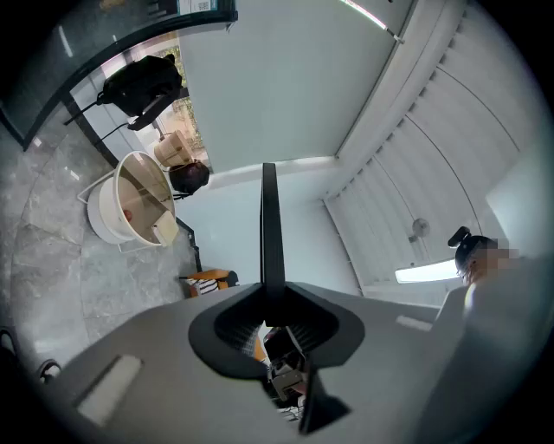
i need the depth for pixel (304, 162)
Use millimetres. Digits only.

1666

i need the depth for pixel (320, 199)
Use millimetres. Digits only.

2657

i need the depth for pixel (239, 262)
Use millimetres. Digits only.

2031

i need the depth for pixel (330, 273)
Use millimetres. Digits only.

2147

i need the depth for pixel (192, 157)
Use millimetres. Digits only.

987

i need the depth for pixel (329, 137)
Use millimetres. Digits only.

1422

